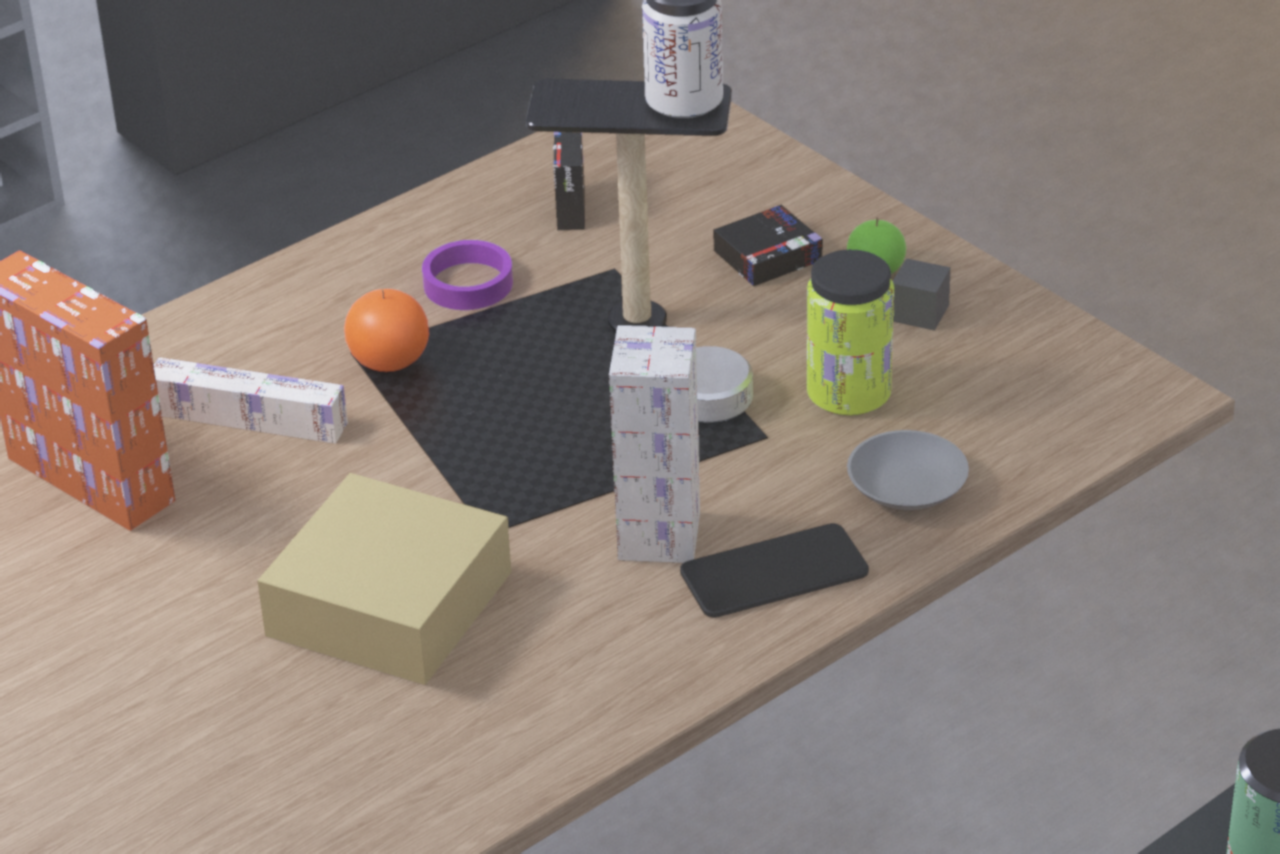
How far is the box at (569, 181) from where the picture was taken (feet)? 10 feet
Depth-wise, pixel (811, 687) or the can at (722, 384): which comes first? the can at (722, 384)
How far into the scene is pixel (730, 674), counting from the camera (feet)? 9 feet
